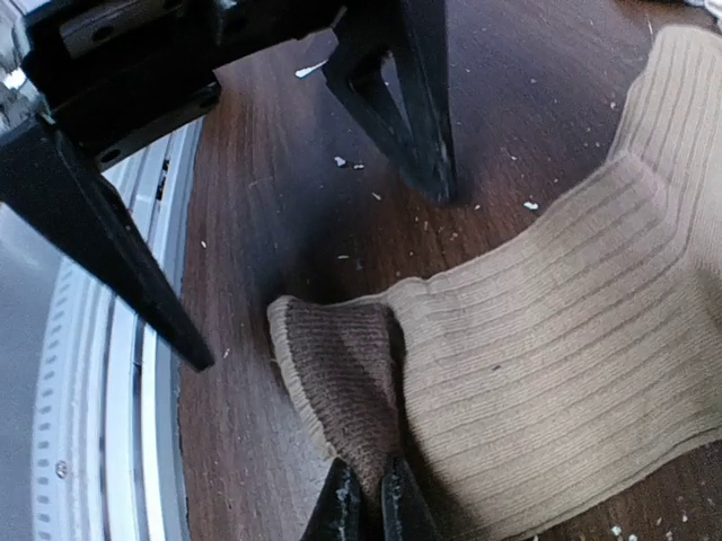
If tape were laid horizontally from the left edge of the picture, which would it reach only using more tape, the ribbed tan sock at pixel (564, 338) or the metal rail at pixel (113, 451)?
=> the ribbed tan sock
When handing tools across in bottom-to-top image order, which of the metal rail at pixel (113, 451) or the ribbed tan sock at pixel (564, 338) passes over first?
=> the metal rail
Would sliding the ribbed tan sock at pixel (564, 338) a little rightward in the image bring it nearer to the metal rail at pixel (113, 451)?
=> no
